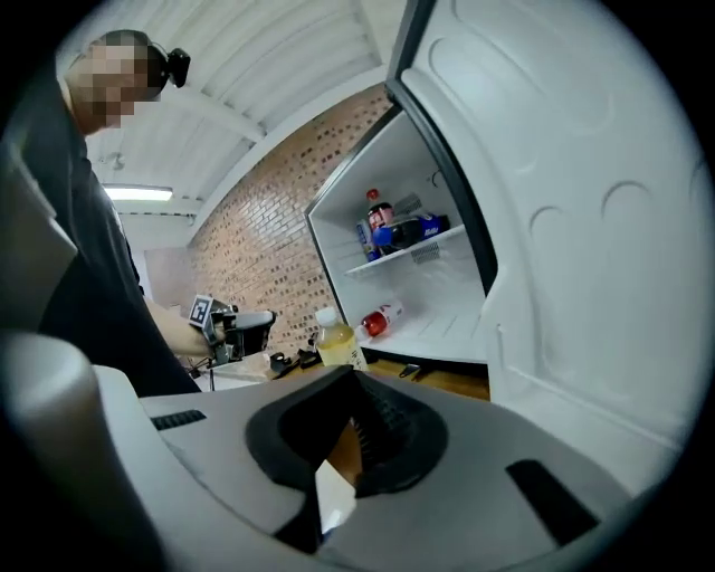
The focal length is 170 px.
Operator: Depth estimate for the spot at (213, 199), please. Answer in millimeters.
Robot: around 1769 millimeters
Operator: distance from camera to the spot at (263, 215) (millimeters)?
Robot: around 1525 millimeters
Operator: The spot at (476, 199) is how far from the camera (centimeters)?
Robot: around 13.5 centimeters
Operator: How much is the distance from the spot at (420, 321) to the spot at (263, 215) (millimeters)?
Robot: around 1748 millimeters
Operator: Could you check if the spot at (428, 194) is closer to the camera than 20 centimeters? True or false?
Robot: false
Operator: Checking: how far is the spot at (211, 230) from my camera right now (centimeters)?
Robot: around 196.7 centimeters
